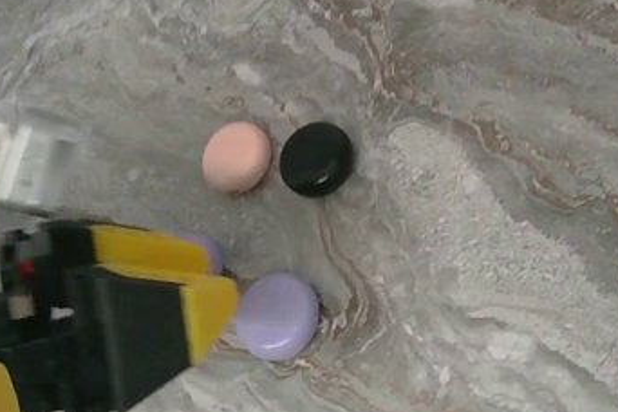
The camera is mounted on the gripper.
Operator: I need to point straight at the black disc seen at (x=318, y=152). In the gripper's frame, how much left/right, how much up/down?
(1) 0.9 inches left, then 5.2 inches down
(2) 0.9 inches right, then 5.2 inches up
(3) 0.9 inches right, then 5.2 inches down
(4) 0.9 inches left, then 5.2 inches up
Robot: 1
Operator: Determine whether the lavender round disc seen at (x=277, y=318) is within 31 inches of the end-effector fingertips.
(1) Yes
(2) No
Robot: 1
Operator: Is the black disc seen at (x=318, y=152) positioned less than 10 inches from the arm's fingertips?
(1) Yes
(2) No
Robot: 2
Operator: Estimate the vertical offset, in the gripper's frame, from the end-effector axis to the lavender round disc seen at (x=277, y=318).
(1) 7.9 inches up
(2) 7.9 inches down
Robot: 2
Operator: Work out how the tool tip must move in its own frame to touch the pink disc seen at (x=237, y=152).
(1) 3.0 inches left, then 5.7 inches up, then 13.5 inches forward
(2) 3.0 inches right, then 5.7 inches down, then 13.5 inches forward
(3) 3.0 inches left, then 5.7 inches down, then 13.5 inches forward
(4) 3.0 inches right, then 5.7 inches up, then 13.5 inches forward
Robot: 3
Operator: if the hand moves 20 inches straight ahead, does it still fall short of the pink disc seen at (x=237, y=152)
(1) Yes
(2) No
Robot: 2
